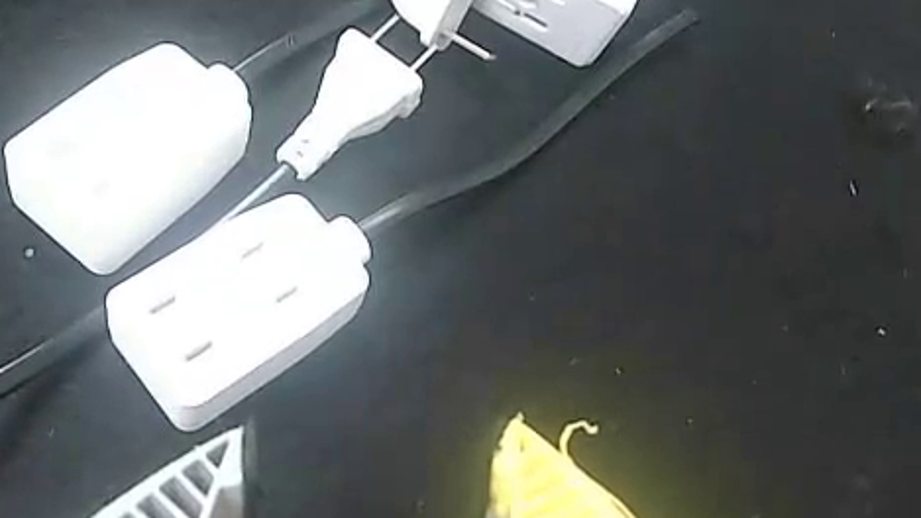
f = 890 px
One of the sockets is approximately 3.1 cm in width.
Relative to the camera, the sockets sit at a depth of 17.6 cm.
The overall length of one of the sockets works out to 5.7 cm.
